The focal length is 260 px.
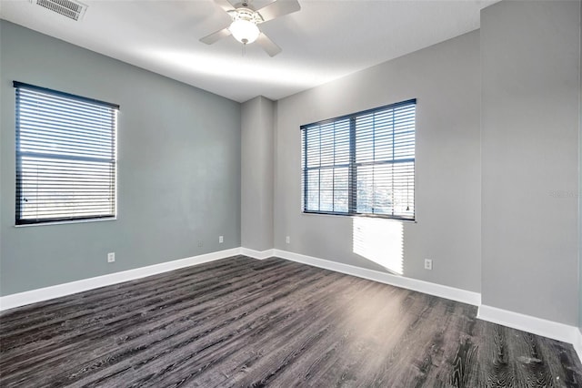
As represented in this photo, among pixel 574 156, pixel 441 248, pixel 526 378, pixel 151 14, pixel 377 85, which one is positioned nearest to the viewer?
pixel 526 378

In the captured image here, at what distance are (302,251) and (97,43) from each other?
4.03 m

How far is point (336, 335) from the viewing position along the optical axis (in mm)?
2184

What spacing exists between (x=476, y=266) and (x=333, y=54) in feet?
9.86

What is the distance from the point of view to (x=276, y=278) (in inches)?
144

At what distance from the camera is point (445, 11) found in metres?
2.48

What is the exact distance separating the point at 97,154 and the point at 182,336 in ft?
8.41

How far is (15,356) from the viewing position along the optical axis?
1.88 meters

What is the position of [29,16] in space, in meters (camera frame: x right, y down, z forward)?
(-2.64, -1.78, 2.58)

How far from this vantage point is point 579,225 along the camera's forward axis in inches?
80.0

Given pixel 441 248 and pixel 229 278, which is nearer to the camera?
pixel 441 248

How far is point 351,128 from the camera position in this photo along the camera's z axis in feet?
12.8

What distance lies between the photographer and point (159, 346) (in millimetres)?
2016

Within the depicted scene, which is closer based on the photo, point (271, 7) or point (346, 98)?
point (271, 7)

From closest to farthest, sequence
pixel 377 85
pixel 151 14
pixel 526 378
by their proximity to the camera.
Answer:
pixel 526 378 → pixel 151 14 → pixel 377 85

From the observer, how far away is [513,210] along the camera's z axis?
232 cm

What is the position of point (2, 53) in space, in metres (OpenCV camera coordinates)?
(-2.97, -1.44, 2.63)

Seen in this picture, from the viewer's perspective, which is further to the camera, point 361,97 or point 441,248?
point 361,97

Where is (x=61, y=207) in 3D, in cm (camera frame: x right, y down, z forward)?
(-269, 15, 300)

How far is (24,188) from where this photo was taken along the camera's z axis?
2752 millimetres

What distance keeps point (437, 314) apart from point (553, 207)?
1375mm

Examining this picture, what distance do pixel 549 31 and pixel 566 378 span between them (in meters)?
2.65

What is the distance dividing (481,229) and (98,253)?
440cm
